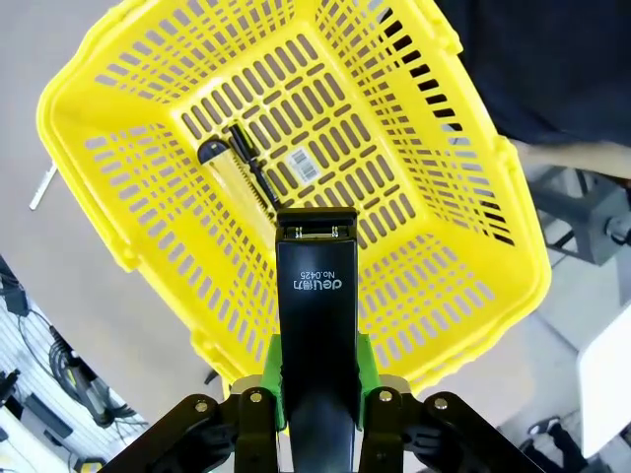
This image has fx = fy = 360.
### At what distance from the camera does the yellow basket seen at (148, 267) appear? I need it in centimeters. Roughly is fine. Format: JSON
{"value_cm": 22}

### which one is more distant the spot at (434, 166) or the long black stapler seen at (315, 324)
Format: JSON
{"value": "spot at (434, 166)"}

### How far from the camera would you say the yellow-and-black utility knife seen at (232, 169) is? I need it in centimeters. Roughly is fine. Format: JSON
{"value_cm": 36}

### Guess how far the thin black pen seen at (253, 168) is from the lens. I need it in centimeters. Roughly is fine. Format: JSON
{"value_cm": 37}

### What is the depth value of the spot at (520, 245)? I need it in centimeters. Roughly is fine. Format: JSON
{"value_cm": 25}

### How far does the spot at (101, 101) lie from the point of view of this shot? I need it in centimeters. Roughly is fine. Format: JSON
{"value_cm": 23}

### What depth does the camera see the spot at (319, 395) at? I need it in centimeters. Roughly is fine. Format: JSON
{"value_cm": 12}

